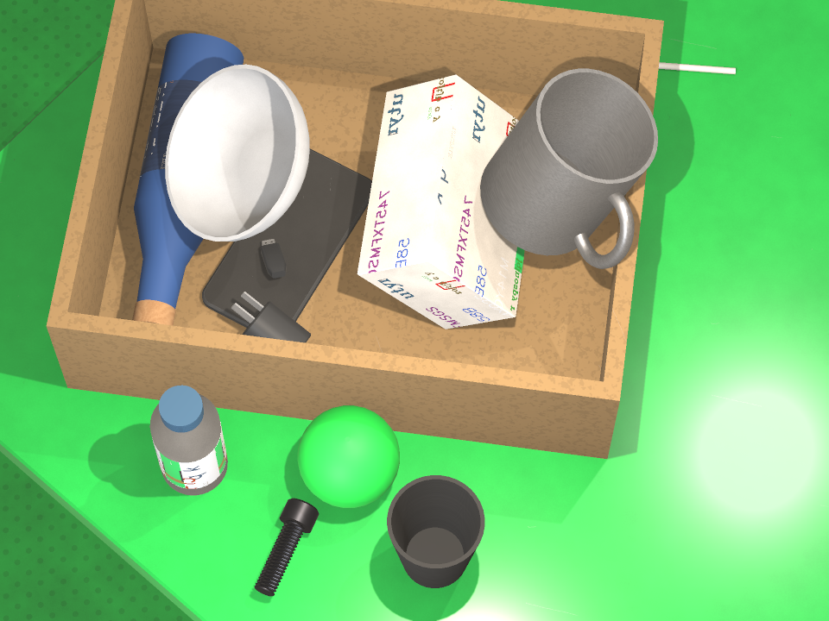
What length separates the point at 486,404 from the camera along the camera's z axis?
1795mm

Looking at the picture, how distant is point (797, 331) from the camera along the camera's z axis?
190.2 cm

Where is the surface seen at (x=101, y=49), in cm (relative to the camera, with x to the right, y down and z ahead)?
(-33.1, -27.6, 270.4)

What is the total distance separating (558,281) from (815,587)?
0.297 meters

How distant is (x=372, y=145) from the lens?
77.07 inches

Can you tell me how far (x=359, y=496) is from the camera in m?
1.801

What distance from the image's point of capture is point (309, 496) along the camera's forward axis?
1851 millimetres

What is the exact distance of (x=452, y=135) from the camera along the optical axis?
1830 mm

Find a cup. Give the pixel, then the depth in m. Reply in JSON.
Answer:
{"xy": [435, 529], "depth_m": 1.838}

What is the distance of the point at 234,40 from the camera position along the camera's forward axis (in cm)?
196.0

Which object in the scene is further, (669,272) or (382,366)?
(669,272)

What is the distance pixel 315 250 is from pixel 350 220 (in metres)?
0.036

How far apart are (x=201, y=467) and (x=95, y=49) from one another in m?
1.001

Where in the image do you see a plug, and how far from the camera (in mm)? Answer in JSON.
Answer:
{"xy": [270, 322], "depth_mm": 1859}

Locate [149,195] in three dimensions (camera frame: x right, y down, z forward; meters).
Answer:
(-0.195, -0.085, 1.880)

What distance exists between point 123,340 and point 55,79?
966mm

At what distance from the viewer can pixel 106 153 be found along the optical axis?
1.848 m

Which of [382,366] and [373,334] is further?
[373,334]
